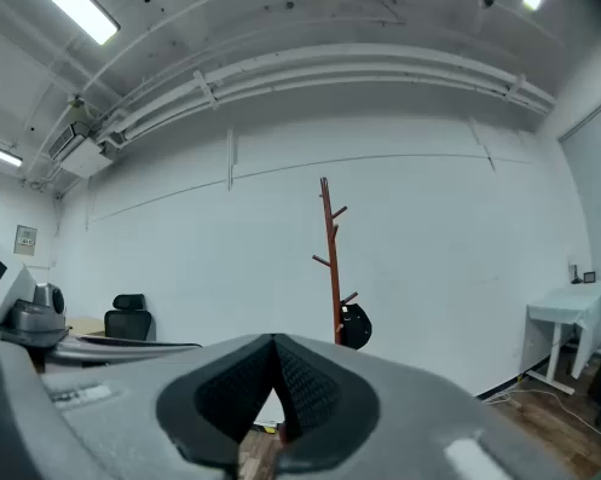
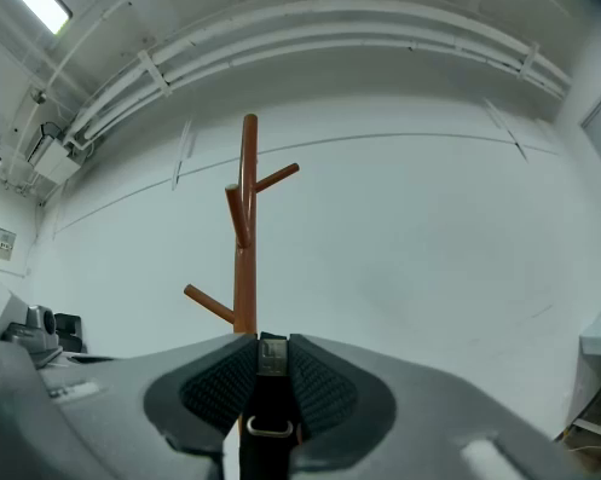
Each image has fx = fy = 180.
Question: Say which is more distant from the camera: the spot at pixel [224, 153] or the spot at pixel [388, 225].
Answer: the spot at pixel [224, 153]

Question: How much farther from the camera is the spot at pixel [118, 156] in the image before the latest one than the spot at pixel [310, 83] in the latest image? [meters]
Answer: 0.51 meters

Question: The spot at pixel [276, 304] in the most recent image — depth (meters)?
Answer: 0.66 meters

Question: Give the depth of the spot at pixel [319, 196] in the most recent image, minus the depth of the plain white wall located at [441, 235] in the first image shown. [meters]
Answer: -0.37 meters

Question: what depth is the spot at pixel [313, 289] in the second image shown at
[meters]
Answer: 0.67 meters

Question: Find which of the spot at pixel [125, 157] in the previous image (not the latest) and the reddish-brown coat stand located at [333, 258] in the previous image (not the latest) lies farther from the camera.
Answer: the spot at pixel [125, 157] in the previous image (not the latest)

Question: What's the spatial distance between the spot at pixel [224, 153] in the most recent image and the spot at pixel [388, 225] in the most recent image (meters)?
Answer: 0.94 meters

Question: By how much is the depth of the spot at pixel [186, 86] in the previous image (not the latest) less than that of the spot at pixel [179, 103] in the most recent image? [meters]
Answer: 0.37 meters

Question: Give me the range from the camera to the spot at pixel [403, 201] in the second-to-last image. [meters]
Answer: 1.24 meters

